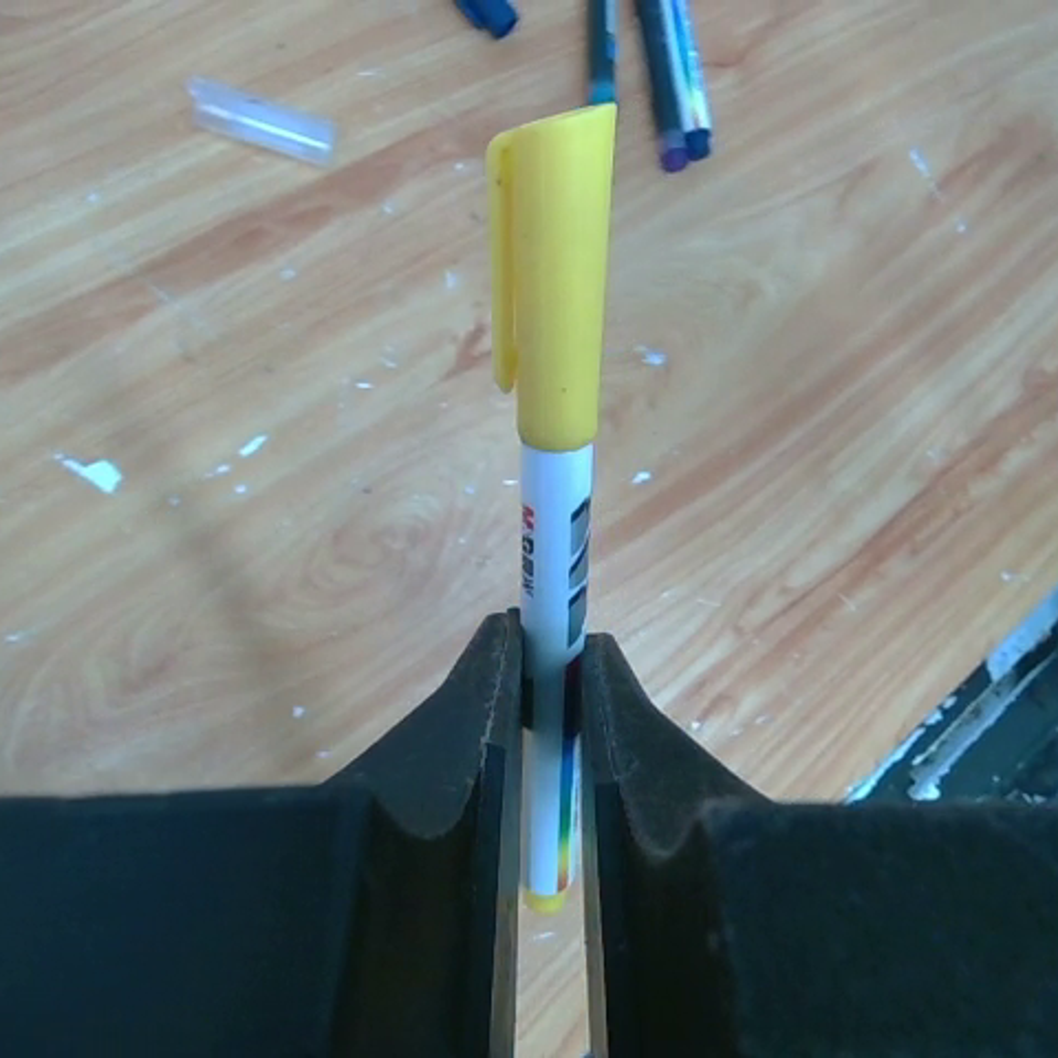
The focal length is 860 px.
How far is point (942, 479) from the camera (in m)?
0.34
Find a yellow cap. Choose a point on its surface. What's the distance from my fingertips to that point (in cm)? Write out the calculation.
Where the fingertips would meet: pixel (553, 644), depth: about 14.9 cm
Yellow cap: pixel (547, 166), depth: about 9.5 cm
Ahead = object depth - fingertip depth = 9.5 - 14.9 = -5.4 cm
Right of the fingertips: about 0.0 cm
Down from the fingertips: about -6.0 cm
Total distance = sqrt(ahead^2 + right^2 + down^2) = sqrt((-5.4)^2 + 0.0^2 + (-6.0)^2) = 8.1 cm
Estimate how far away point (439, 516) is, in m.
0.27
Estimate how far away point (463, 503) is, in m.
0.27
